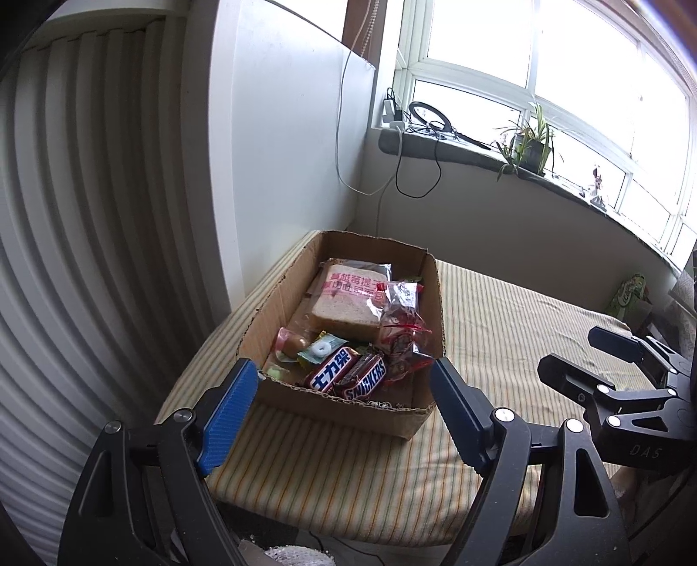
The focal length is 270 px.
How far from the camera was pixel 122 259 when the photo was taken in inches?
10.06

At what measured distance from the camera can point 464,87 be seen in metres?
1.05

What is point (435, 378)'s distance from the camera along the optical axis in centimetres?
10.6

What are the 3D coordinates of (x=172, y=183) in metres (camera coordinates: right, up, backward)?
(-0.187, 0.115, -0.233)

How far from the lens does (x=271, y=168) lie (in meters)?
0.33

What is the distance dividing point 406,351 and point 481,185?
686 mm

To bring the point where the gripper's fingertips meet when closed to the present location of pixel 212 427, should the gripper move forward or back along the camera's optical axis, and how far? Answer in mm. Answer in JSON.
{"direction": "back", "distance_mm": 63}

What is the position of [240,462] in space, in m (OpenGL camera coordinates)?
(-0.088, -0.148, -0.181)

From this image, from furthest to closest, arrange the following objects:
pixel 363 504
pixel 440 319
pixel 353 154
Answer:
pixel 353 154, pixel 440 319, pixel 363 504

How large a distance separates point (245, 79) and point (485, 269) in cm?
87.5

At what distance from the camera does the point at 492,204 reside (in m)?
0.71

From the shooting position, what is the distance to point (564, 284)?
29.22 inches

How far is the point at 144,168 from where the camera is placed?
23.4cm

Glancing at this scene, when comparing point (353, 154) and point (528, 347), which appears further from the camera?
point (353, 154)

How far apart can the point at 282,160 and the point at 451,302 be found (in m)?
0.33

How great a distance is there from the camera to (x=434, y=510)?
6.20 inches

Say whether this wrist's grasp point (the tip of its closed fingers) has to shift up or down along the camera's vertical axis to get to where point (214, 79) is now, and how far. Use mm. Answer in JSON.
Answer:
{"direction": "up", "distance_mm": 219}

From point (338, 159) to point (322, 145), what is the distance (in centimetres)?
11.3

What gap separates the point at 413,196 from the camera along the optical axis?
30.99 inches

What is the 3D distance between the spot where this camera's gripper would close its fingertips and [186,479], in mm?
95

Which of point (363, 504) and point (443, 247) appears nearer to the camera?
point (363, 504)

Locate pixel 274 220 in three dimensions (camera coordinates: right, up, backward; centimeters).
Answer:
(-10.4, 10.4, -38.6)

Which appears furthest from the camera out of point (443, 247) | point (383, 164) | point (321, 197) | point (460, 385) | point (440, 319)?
point (443, 247)

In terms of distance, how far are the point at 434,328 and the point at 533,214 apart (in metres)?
0.71

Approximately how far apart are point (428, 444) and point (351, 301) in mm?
178

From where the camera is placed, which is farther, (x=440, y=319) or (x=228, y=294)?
(x=228, y=294)

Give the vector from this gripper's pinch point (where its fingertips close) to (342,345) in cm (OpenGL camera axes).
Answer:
(-0.1, -2.2, -13.4)
